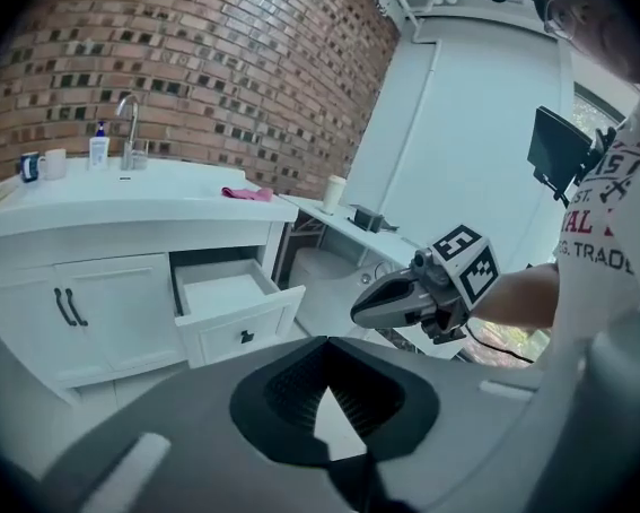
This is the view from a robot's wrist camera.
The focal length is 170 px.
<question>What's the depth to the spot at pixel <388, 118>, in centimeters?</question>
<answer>around 113.2 centimeters</answer>
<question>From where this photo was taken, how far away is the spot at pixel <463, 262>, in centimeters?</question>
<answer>around 14.9 centimeters</answer>
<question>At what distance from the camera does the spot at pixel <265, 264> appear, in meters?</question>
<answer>around 0.605 meters</answer>
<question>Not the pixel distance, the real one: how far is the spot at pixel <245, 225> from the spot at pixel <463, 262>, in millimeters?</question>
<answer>around 507 millimeters</answer>
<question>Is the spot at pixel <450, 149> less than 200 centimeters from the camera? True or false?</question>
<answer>true</answer>
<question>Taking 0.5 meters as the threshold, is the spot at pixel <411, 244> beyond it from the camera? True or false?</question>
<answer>true</answer>
